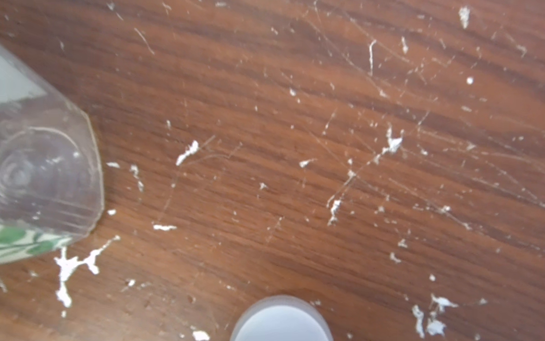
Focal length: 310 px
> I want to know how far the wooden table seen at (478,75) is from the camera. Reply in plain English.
In this image, the depth of the wooden table seen at (478,75) is roughly 6.2 in.
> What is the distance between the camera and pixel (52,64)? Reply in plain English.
The camera is separated from pixel (52,64) by 6.1 in.
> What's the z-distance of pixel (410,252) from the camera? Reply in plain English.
The depth of pixel (410,252) is 5.1 in.
